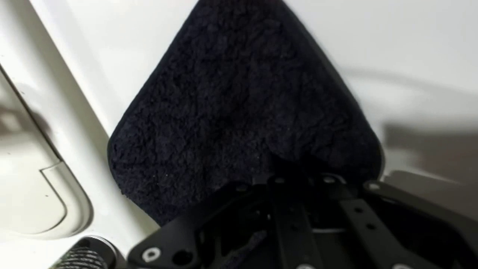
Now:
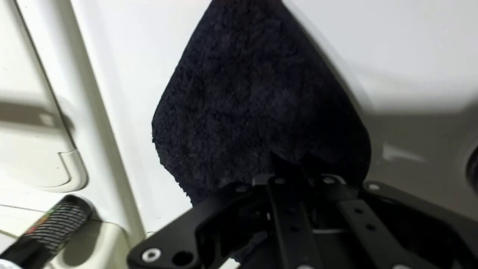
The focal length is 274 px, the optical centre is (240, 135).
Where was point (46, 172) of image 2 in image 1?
[36, 208]
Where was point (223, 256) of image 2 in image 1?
on the gripper
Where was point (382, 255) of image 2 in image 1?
on the gripper
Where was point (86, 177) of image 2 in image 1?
[88, 204]
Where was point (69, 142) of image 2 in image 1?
[49, 150]
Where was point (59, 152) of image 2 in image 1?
[40, 169]
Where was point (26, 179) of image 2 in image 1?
[20, 229]
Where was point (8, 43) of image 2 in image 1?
out of view
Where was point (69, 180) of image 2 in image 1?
[66, 212]
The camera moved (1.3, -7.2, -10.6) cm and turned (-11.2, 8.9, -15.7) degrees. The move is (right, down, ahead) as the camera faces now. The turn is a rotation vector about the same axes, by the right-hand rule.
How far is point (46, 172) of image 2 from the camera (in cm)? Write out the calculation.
Match in image 1: (36, 208)
Lens distortion: small
Without the rotation = (36, 208) rotated by (11.2, -8.9, 15.7) degrees = (-42, 89)
Parallax in x = -42 - 46 = -88 px
Pixels from centre = -42 - 240 = -282 px
Depth = (focal length * move right - pixels from centre * move ahead) / parallax = (274 * 1.3 - (-282) * (-10.6)) / (-88) = (356.2 - 2989.2) / (-88) = -2633 / (-88) = 29.9 cm
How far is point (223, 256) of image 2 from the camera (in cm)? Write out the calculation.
Match in image 1: it moves with the camera, so can't triangulate
Depth ≈ 11.0 cm
